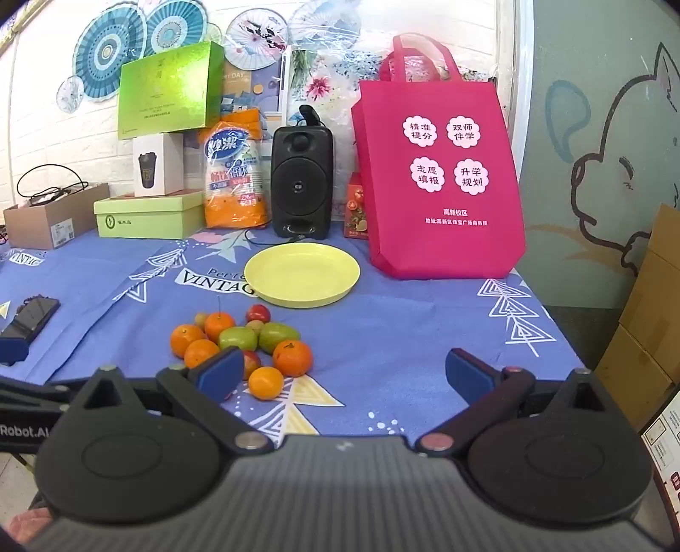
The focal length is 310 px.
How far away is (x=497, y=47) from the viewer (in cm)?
51.8

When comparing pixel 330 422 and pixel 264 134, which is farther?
pixel 264 134

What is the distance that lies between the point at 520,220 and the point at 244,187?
540 millimetres

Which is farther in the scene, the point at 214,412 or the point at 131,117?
the point at 131,117

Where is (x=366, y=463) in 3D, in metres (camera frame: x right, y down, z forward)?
(0.004, 0.035, 0.050)

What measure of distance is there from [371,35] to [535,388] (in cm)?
70.5

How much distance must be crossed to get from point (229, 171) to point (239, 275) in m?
0.26

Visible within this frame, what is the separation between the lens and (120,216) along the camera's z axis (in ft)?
1.86

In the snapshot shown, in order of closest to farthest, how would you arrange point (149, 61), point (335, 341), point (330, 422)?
point (330, 422) < point (335, 341) < point (149, 61)

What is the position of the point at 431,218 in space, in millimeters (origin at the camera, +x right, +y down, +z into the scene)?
(143, -89, 498)

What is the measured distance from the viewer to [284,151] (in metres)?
0.55

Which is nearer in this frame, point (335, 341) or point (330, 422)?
point (330, 422)

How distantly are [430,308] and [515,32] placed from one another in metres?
0.66

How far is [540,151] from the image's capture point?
599mm

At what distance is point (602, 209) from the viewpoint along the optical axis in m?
0.64

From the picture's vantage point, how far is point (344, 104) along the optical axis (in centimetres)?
60.7

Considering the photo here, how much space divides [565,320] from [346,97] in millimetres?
865

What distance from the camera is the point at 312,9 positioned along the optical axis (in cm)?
50.5

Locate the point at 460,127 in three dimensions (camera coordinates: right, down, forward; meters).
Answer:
(0.218, -0.273, 0.518)

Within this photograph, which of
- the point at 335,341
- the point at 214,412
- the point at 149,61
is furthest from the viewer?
the point at 149,61

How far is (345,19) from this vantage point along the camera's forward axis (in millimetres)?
515

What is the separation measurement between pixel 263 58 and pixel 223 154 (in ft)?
0.77

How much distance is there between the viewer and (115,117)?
60.8 cm
